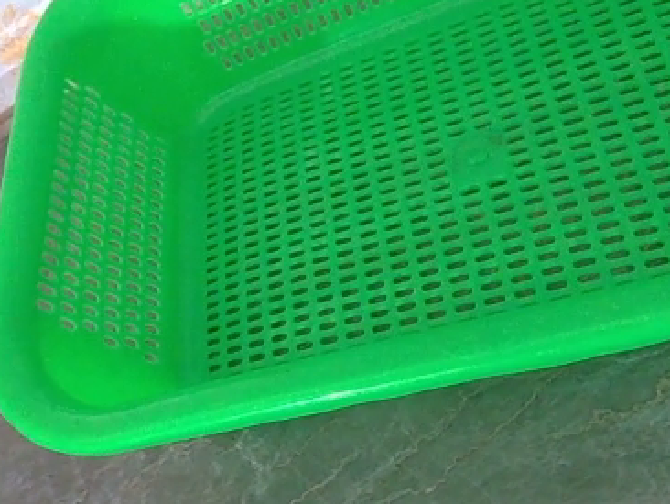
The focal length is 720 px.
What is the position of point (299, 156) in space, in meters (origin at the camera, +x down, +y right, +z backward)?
(-0.048, -0.019, -0.365)

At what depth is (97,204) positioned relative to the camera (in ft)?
1.074

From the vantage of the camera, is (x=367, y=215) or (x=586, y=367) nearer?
(x=586, y=367)

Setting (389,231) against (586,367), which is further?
(389,231)

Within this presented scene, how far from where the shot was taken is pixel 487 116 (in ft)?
1.100

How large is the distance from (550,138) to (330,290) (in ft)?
0.370

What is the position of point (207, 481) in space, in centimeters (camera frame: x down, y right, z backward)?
(10.1, -5.6, -30.6)

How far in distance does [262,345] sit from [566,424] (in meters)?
0.130

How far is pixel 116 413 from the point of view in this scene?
22.0cm

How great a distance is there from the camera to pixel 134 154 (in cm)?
36.7

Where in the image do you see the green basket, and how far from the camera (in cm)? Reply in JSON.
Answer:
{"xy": [423, 193], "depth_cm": 32.8}

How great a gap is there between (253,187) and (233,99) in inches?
2.59

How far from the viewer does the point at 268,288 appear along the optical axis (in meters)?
0.334

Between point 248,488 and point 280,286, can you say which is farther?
point 280,286

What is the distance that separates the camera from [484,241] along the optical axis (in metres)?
0.307

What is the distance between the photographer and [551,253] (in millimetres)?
294

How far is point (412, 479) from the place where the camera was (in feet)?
0.903

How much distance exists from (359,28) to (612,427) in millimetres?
233
